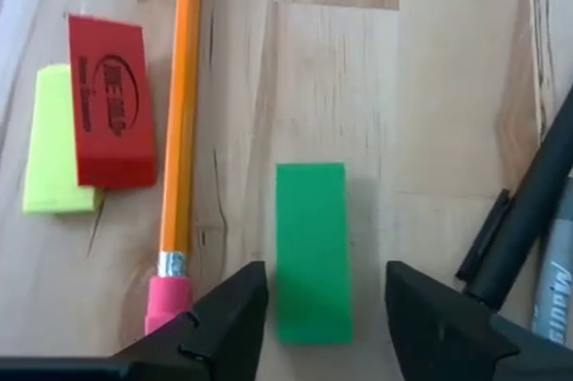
If you removed whichever of the green eraser located at column 311, row 251 or the red eraser located at column 110, row 100 is further left in the image, which would remain?
the green eraser
To swap the red eraser located at column 110, row 100 and the green eraser located at column 311, row 251, which way should someone at the camera slide the red eraser located at column 110, row 100, left or right?
right
To slide the yellow eraser located at column 55, row 143 to the nearest side edge of the photo, which way should it move, right or left?
left
